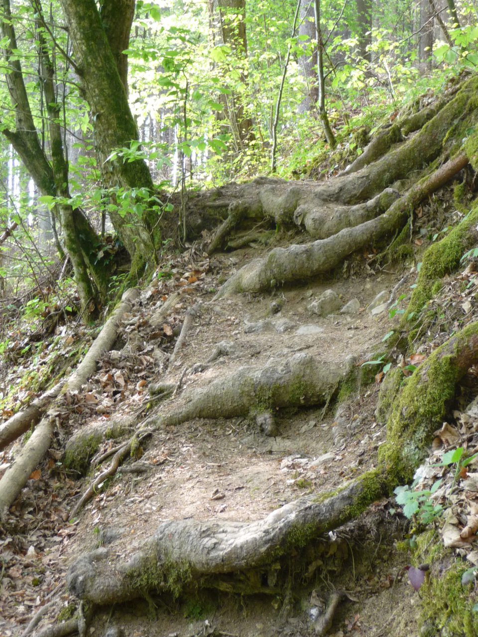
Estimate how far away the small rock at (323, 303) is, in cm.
560.9
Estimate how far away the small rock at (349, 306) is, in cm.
544.5
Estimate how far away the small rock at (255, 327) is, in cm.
574.2
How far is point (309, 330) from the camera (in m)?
5.355
